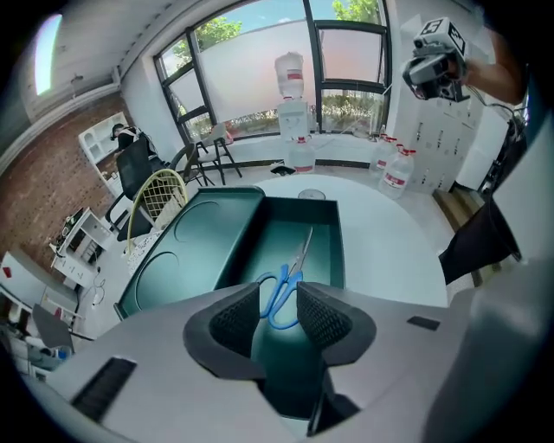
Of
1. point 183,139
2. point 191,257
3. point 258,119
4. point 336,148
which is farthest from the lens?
point 183,139

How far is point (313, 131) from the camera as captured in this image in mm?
1773

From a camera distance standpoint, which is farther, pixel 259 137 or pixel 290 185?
pixel 259 137

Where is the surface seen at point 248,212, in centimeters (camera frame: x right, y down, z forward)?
(-4.8, -1.1, 19.7)

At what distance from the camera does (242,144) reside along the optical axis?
2.019 metres

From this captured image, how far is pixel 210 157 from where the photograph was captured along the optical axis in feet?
5.079

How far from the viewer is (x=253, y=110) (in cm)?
185.1

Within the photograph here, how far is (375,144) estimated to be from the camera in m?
1.392

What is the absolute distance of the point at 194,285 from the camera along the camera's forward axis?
13.0 centimetres

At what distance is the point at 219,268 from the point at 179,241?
0.093 metres

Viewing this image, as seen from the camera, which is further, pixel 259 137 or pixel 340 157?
pixel 259 137

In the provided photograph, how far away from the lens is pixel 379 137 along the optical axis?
1.370 meters

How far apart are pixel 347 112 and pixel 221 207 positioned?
2.328m

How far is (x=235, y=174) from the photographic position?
212.7 cm

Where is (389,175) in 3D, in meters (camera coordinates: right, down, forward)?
(1.118, -0.455, 1.061)

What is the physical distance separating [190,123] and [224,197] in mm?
3404

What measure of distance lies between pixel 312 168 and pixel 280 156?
819 mm
